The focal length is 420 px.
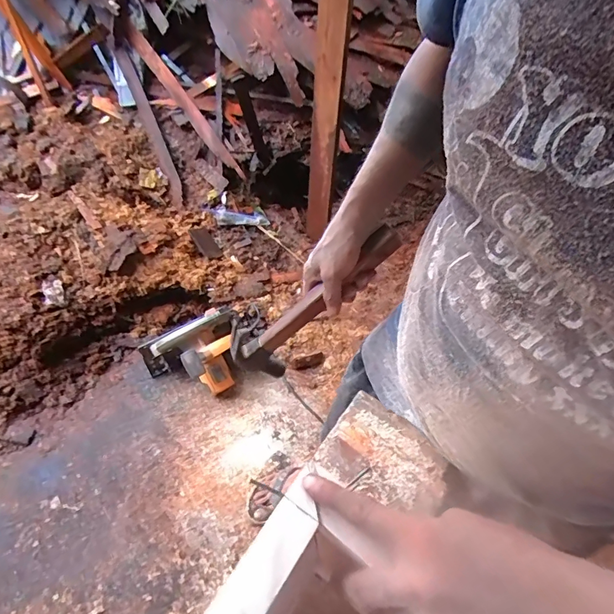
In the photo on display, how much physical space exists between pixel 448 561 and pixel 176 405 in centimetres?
118.3

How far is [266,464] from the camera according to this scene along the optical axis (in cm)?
120.9

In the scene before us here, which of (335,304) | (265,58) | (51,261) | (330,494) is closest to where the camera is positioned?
(330,494)

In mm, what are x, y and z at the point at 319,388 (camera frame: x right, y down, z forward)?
(41, 269, 1384)

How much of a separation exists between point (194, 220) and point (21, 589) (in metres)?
1.180

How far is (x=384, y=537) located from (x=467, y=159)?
234 mm

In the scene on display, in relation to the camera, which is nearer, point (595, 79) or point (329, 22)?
point (595, 79)

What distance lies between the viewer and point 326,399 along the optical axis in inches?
53.86

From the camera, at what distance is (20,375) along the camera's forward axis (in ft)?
4.145

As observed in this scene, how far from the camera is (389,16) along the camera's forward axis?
167.4cm

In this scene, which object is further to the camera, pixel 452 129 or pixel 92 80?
pixel 92 80

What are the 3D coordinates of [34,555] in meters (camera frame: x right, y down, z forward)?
(-0.679, 0.618, 1.036)

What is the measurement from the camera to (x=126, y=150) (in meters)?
1.563

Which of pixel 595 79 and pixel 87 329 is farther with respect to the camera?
pixel 87 329

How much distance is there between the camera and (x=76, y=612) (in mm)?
971

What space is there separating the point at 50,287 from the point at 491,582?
1.416m

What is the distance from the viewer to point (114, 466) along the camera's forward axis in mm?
1190

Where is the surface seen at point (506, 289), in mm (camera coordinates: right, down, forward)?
(121, -11, 252)

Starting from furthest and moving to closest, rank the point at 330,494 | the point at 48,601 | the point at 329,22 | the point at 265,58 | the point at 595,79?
1. the point at 265,58
2. the point at 329,22
3. the point at 48,601
4. the point at 330,494
5. the point at 595,79

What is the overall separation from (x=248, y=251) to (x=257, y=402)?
22.13 inches

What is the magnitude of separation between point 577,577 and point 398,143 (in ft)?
1.356

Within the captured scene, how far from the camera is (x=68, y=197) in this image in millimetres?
1420

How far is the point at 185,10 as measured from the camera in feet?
4.961
